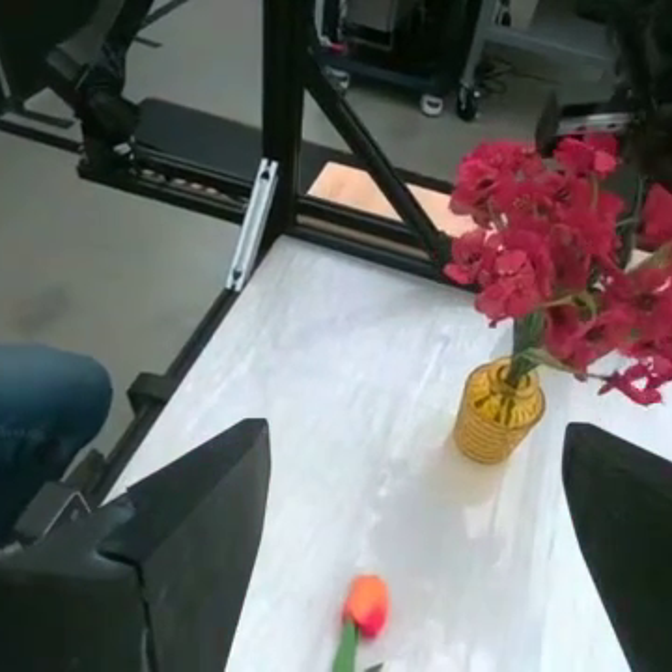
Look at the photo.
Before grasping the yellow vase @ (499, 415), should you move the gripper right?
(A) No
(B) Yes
(B) Yes

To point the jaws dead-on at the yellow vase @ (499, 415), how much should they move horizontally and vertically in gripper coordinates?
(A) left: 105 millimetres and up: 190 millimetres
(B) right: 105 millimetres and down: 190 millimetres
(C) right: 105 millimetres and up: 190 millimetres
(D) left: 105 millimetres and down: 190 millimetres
(B) right: 105 millimetres and down: 190 millimetres

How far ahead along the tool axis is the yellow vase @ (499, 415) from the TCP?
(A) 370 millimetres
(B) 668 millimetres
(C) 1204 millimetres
(A) 370 millimetres

